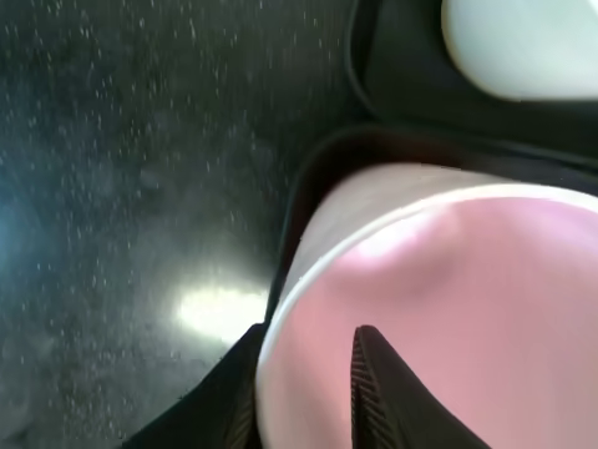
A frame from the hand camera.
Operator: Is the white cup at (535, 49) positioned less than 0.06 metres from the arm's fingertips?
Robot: No.
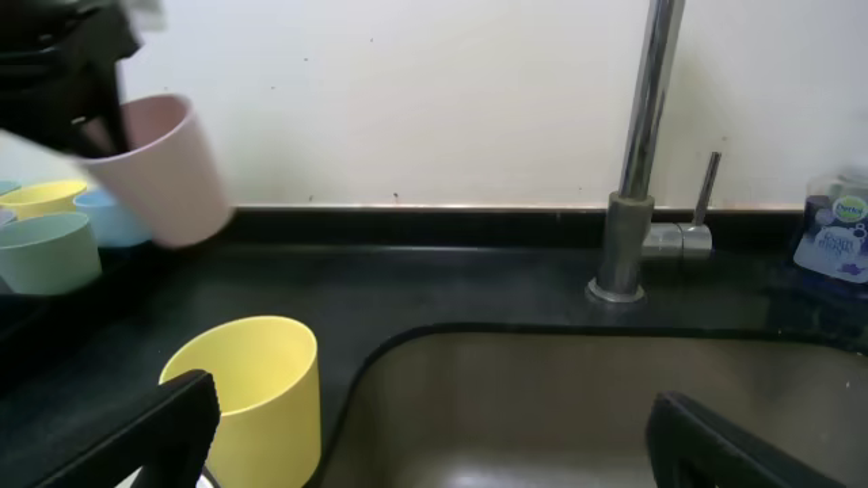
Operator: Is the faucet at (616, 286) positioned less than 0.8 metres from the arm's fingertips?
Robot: Yes.
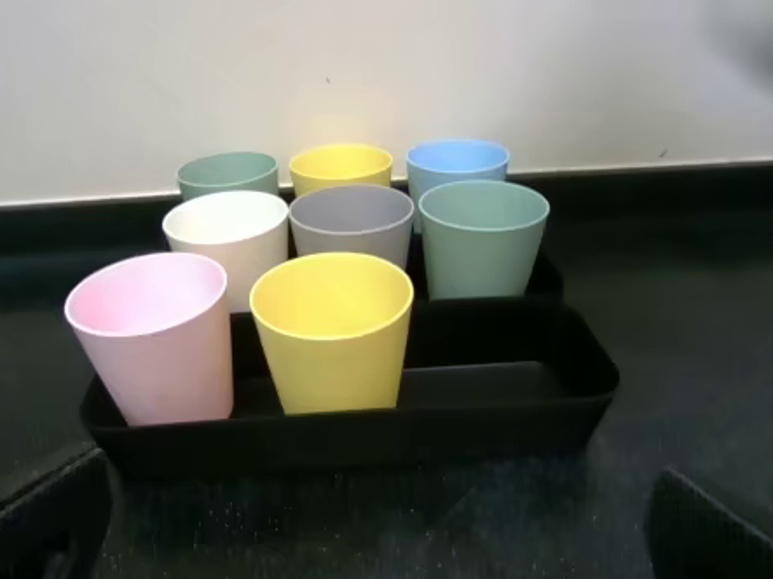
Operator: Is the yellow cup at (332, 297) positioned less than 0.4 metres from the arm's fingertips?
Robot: Yes.
